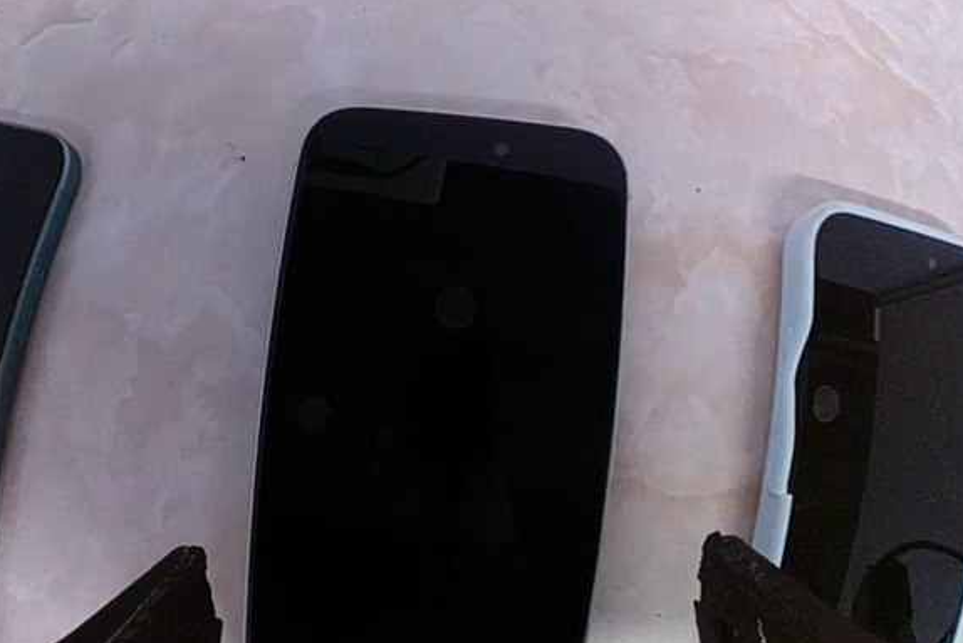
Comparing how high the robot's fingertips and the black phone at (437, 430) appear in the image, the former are lower.
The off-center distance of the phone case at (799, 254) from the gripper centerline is 0.079 m to the right.
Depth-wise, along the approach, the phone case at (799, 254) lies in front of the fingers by 0.048 m.
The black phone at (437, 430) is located 0.029 m from the end effector's fingertips.
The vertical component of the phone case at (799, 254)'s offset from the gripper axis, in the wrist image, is 0.041 m up.
